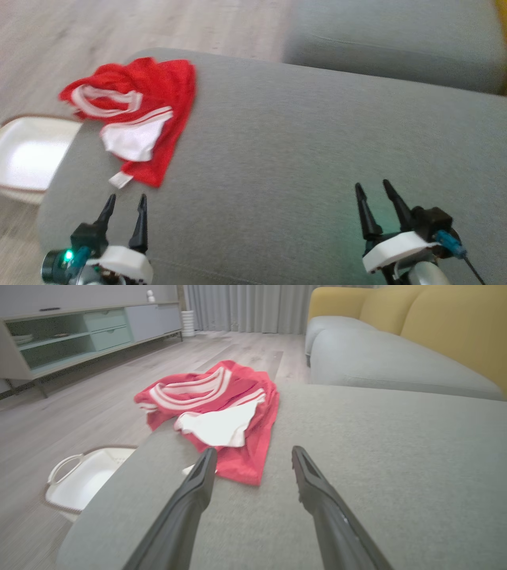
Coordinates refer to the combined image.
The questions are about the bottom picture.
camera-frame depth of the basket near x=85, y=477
Approximately 58.6 centimeters
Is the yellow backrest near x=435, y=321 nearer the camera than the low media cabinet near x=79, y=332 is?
Yes
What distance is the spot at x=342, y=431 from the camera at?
Approximately 29.2 centimeters
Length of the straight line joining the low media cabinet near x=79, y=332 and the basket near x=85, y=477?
Approximately 158.1 centimeters
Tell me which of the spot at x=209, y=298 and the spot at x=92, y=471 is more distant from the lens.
The spot at x=209, y=298
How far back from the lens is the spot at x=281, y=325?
Approximately 343.3 centimeters
